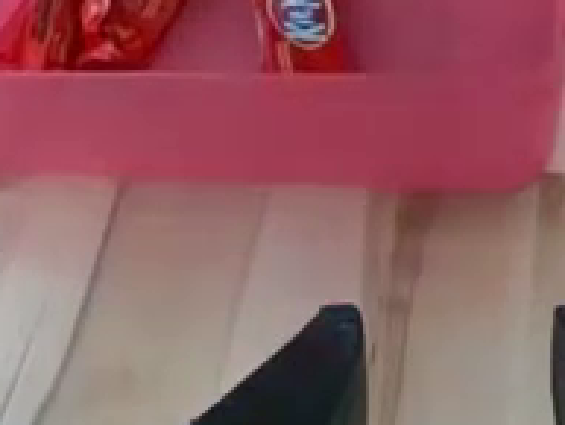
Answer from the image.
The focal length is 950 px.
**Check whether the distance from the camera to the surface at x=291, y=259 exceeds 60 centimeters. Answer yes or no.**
no

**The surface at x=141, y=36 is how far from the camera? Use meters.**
I'd estimate 0.354 meters.

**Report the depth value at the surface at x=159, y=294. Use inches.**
That's 12.2 inches.

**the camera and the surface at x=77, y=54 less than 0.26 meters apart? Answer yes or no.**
no

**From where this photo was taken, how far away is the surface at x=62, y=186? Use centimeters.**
34.3 centimeters or so.

